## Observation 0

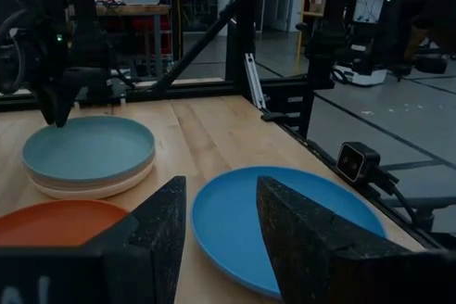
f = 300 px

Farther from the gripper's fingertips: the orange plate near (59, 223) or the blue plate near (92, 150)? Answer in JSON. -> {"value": "blue plate"}
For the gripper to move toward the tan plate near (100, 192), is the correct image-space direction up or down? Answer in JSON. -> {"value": "down"}
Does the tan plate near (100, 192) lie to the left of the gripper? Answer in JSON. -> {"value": true}
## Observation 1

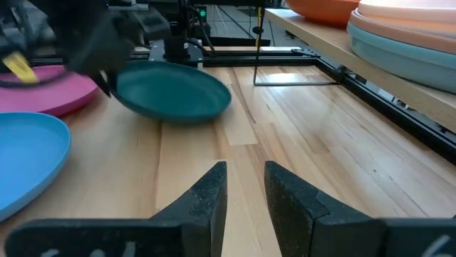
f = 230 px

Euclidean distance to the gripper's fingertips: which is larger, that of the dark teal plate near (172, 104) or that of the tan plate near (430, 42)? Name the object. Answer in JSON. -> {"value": "dark teal plate"}
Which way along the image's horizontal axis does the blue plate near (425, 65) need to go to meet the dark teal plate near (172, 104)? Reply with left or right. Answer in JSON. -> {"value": "left"}
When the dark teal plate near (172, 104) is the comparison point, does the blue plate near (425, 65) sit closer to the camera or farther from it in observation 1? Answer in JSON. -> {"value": "closer"}
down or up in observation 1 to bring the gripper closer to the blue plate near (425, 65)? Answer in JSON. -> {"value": "up"}
